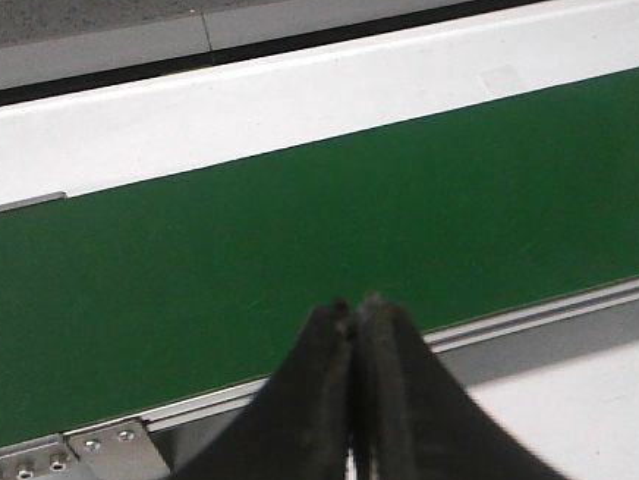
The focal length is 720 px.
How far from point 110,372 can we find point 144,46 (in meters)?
0.32

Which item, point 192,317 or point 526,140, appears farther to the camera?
point 526,140

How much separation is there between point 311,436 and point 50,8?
536mm

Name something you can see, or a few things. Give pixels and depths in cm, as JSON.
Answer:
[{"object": "green belt", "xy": [368, 220], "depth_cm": 40.4}]

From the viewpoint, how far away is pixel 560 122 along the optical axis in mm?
436

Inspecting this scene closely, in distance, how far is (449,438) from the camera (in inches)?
3.08

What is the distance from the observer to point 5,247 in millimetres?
418

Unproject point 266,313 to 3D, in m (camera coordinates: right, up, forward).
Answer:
(-0.027, -0.037, 0.374)

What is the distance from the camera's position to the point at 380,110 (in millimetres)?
559

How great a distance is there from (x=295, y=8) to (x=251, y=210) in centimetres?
24.8

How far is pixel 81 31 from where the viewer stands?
55.9cm

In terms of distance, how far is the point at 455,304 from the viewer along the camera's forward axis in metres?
0.36

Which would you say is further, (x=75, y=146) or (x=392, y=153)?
(x=75, y=146)

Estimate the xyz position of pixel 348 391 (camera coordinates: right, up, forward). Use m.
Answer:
(0.004, -0.021, 0.102)

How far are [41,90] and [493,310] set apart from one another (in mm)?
430

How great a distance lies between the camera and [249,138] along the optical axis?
1.812 feet

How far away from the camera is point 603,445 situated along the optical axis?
0.39 m

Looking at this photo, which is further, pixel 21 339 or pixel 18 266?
pixel 18 266
